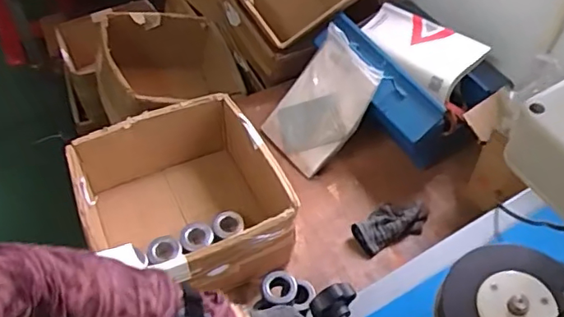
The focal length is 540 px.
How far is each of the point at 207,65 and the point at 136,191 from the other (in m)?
0.56

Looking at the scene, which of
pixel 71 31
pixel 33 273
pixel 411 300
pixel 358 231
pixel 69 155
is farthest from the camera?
pixel 71 31

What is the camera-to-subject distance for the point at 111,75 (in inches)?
48.56

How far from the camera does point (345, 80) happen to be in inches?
43.13

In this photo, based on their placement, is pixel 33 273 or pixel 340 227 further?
pixel 340 227

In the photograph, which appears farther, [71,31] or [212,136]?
[71,31]

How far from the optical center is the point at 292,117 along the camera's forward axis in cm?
117.3

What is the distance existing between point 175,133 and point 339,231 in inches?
14.64

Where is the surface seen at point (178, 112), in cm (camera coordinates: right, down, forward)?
(-19.4, -8.7, 101.0)

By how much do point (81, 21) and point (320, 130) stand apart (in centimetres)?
95.2

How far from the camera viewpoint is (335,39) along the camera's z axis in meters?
1.10

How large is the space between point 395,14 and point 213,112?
0.48 m

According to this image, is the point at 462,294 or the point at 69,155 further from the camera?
the point at 69,155

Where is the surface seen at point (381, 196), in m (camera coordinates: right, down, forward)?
(0.207, 0.080, 1.122)

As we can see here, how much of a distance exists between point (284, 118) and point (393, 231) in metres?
0.34

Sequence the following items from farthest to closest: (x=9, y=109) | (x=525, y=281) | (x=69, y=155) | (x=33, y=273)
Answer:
(x=9, y=109), (x=69, y=155), (x=525, y=281), (x=33, y=273)

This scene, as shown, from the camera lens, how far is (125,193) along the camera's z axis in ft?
3.50

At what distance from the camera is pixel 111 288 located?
0.48 m

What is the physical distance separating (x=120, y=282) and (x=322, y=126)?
69.2 cm

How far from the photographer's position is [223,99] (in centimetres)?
103.2

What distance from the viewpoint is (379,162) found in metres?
1.17

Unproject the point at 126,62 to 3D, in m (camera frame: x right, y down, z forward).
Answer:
(-0.433, -0.266, 1.494)

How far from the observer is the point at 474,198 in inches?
43.25
